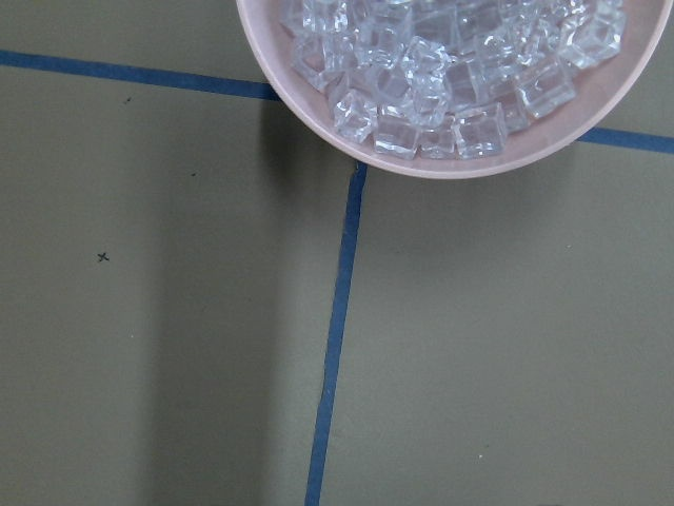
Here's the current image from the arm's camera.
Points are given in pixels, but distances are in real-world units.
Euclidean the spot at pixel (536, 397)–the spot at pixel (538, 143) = 187 mm
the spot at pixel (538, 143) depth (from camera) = 236 mm
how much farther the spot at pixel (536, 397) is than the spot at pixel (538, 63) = 79 mm
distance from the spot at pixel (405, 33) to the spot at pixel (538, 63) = 72 mm
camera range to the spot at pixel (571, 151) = 319 mm
